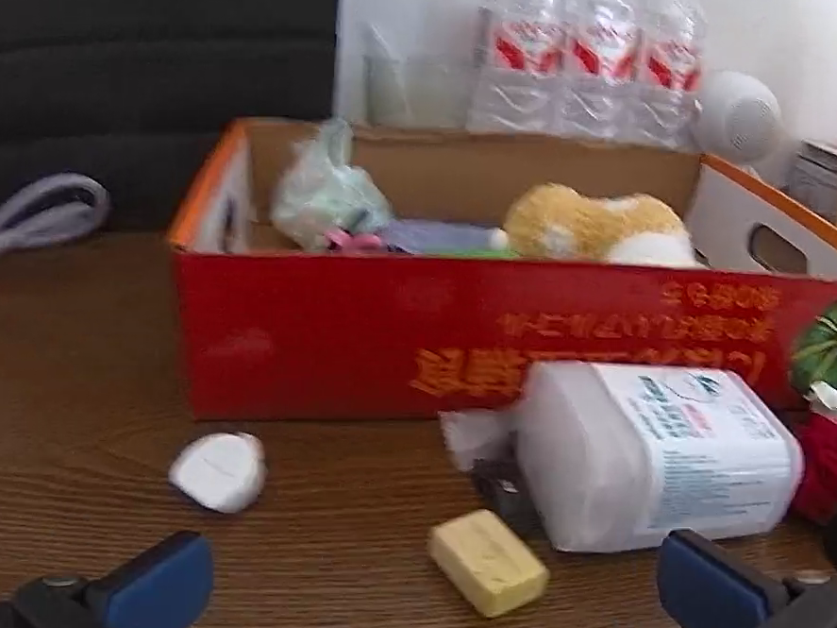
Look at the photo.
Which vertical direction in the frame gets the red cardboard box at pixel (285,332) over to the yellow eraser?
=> Down.
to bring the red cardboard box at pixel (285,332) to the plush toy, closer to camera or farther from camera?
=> Farther.
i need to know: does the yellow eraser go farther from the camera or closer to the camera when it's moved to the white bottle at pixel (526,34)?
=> Farther.
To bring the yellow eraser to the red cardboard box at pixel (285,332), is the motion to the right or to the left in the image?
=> Left.
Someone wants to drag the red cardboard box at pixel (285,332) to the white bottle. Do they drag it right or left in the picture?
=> Right.
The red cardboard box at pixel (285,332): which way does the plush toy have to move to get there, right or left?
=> Left.
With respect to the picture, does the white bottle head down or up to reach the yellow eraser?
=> Down.
